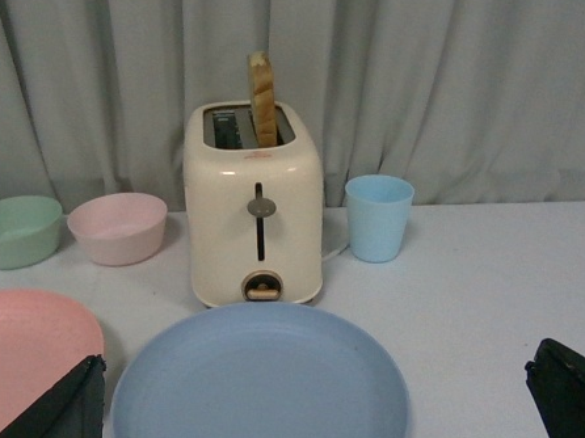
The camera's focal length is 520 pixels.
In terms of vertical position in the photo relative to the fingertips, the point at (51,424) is further down.
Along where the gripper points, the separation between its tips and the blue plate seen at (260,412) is 21.4 centimetres.
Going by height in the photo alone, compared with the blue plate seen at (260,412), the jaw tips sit higher.
